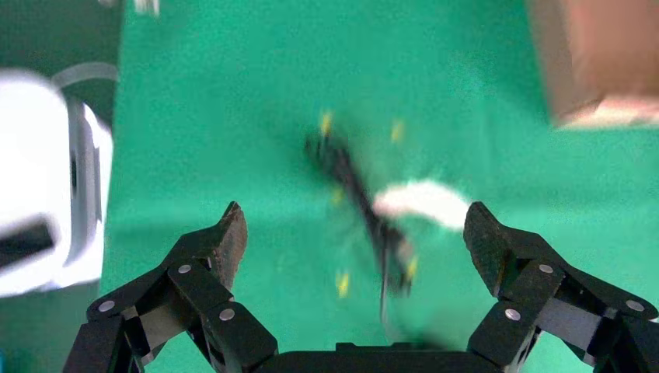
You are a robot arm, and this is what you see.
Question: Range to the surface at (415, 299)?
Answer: approx. 11.9 in

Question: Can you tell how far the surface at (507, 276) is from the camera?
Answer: approx. 4.4 in

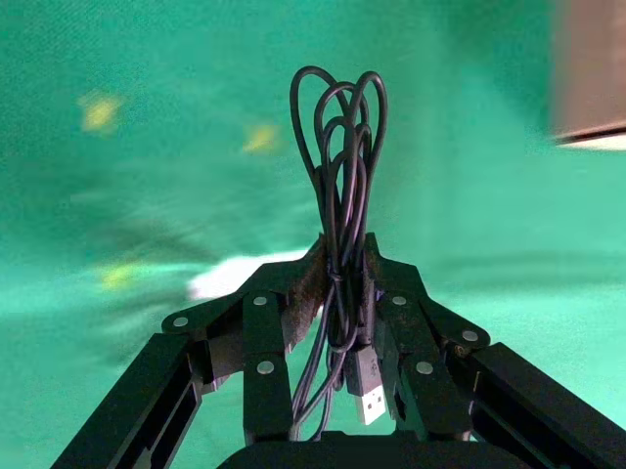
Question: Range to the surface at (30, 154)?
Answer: approx. 6.9 in

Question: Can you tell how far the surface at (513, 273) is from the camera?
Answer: approx. 9.9 in

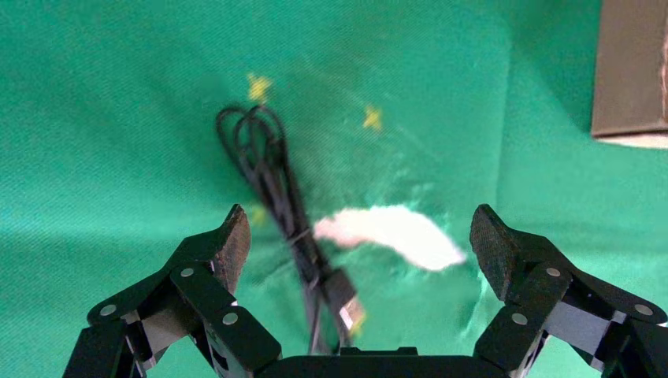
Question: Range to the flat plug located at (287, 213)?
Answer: approx. 7.7 in

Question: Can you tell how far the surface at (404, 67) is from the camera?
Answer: approx. 8.2 in

